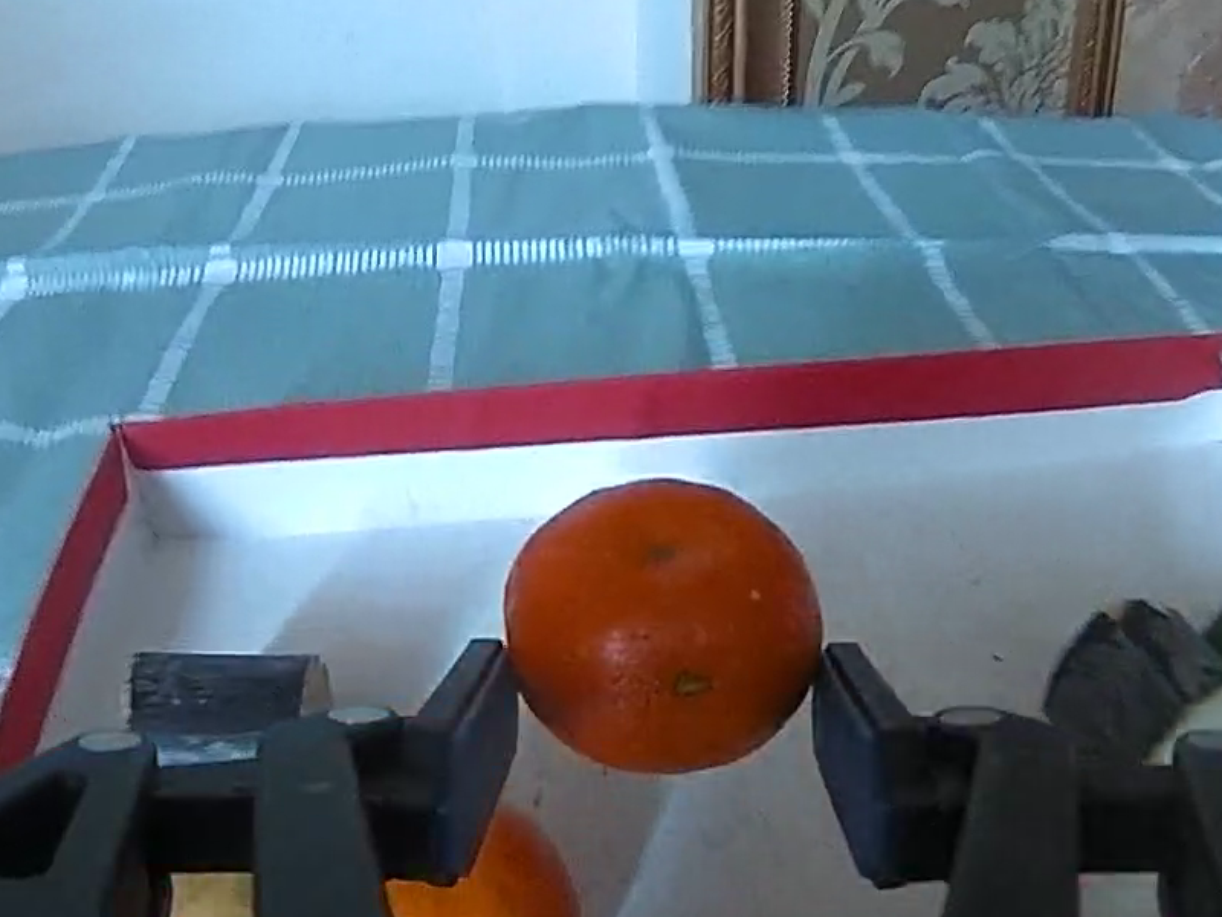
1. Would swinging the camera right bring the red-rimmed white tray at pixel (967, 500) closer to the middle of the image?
yes
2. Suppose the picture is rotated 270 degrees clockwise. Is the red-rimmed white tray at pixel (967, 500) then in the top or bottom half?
top
